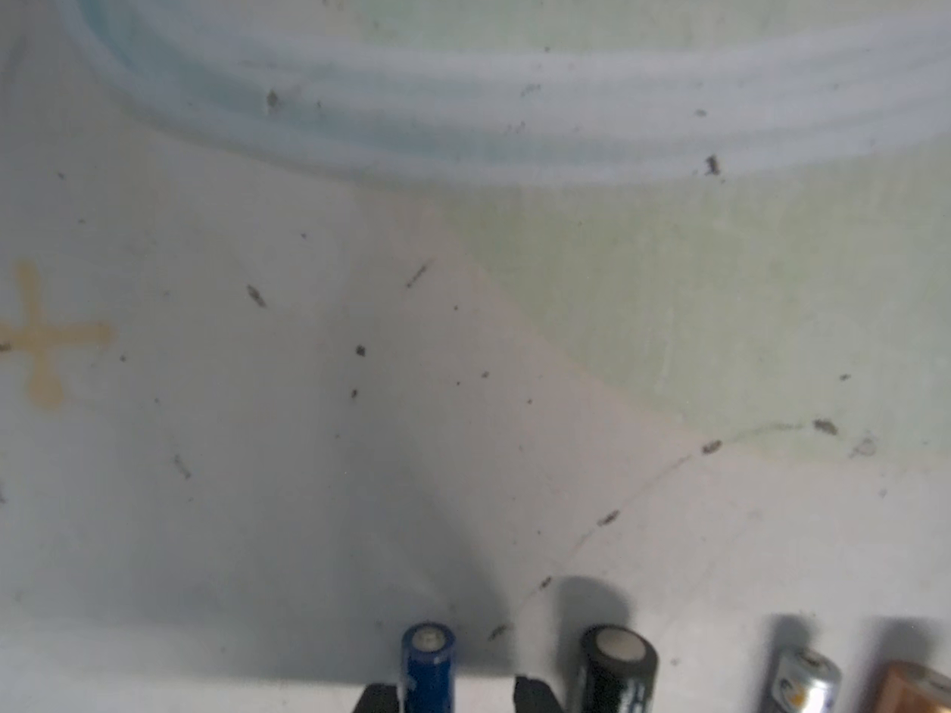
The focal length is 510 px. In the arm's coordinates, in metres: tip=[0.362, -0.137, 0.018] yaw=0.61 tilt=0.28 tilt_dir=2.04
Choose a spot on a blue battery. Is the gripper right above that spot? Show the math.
Blue battery: at (428, 644)
Spot straight below the gripper: (456, 685)
Gap right in the picture ≈ -0.005 m
Gap up in the picture ≈ 0.006 m
Picture right, in the arm's axes = (cos(yaw), sin(yaw)) = (cos(0.61), sin(0.61)) = (0.820, 0.573)
Picture up, in the arm's axes = (-sin(yaw), cos(yaw)) = (-0.573, 0.820)
Move = gap right × picture right + gap up × picture up = -0.005 × (0.820, 0.573) + 0.006 × (-0.573, 0.820) = (-0.008, 0.002) m
Goal = tip + move = (0.362, -0.137) + (-0.008, 0.002) = (0.354, -0.135) m
Distance to move = √((-0.008)² + 0.002²) = 0.008 m
Lined up (within 0.02 m)? 0.008 < 0.02, so yes
